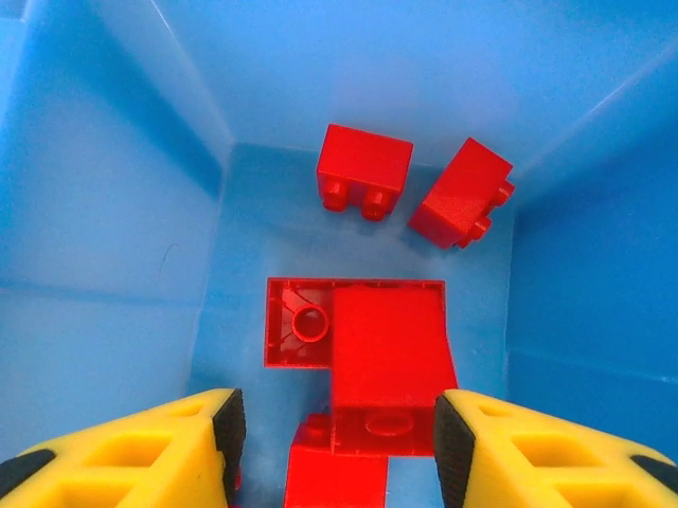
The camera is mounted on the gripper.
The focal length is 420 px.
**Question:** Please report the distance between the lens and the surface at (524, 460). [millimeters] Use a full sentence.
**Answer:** The surface at (524, 460) is at a depth of 61 millimeters.

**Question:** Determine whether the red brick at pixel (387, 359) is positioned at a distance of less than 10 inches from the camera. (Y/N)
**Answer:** Y

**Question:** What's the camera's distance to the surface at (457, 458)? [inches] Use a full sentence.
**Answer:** The surface at (457, 458) sits 3.1 inches from the camera.

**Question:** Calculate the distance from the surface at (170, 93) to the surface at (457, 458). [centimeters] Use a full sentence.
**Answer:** The distance from the surface at (170, 93) to the surface at (457, 458) is 11.9 centimeters.

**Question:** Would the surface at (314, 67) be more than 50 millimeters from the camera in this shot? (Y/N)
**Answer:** Y

